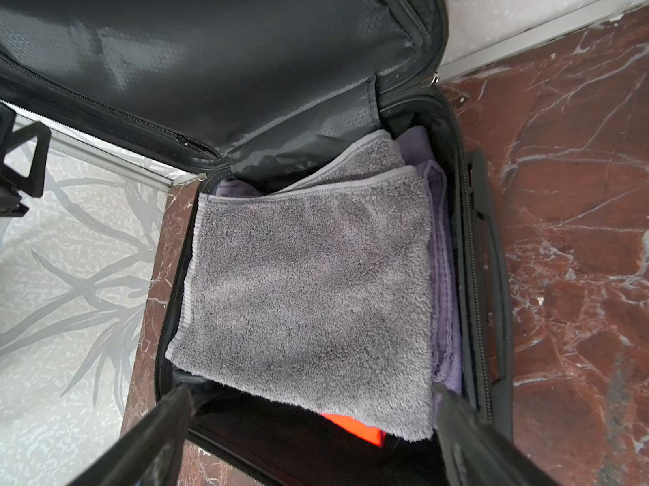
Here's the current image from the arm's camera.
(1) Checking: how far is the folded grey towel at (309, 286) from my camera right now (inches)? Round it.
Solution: roughly 10 inches
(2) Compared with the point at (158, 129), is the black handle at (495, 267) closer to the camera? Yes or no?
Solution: yes
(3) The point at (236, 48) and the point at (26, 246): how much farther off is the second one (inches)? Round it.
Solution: roughly 12 inches
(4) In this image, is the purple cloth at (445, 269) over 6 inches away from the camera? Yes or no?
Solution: yes
